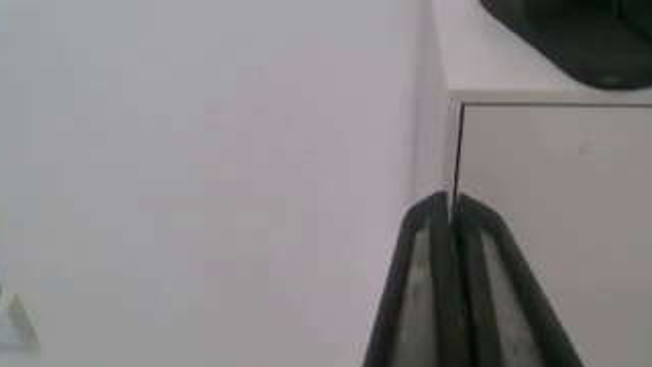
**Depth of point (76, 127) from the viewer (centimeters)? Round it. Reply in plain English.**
Relative to the camera, point (76, 127) sits at a depth of 62 cm.

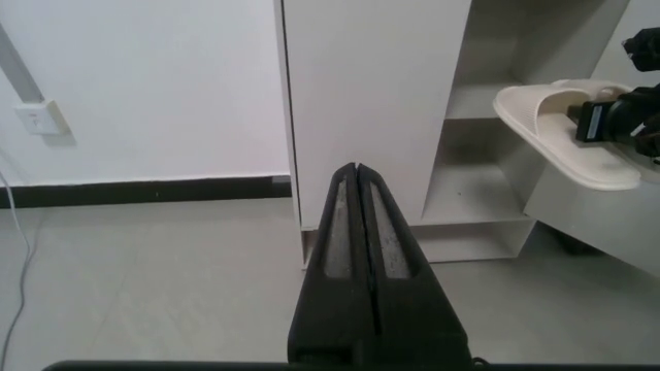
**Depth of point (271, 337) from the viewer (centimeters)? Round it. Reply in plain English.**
Relative to the camera, point (271, 337) sits at a depth of 53 cm.

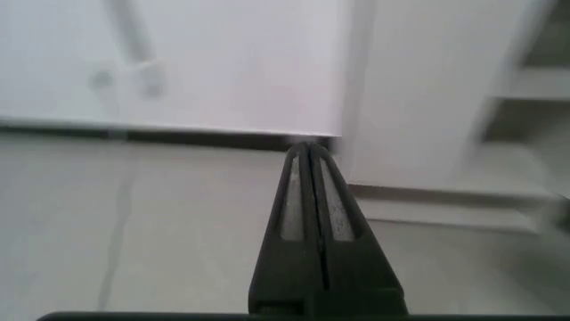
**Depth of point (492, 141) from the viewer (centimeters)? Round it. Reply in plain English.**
Relative to the camera, point (492, 141) sits at a depth of 59 cm.

